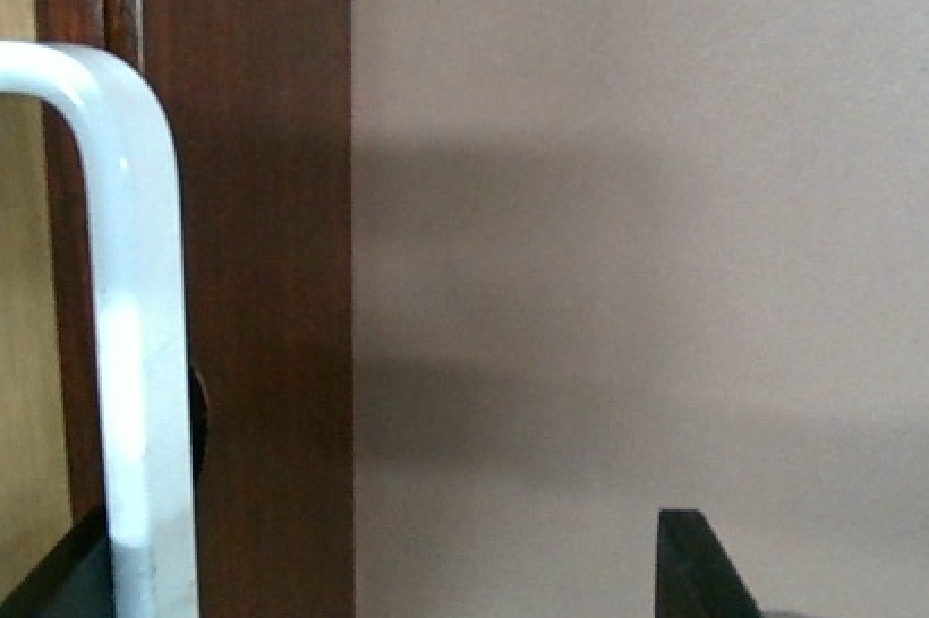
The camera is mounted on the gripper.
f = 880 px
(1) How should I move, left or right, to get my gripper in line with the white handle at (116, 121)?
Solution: left
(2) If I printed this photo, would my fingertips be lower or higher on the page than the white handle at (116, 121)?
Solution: lower
